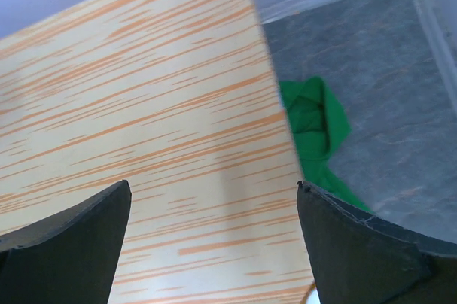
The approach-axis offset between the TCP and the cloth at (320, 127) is 285 mm.
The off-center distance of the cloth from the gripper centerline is 187 mm right.
